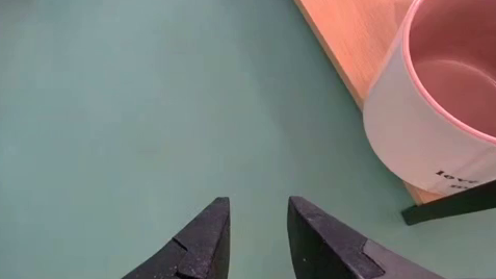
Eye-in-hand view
### distance gripper fingertips→the pink-inside mug at (x=475, y=96)?
Distance is 18.9 centimetres.

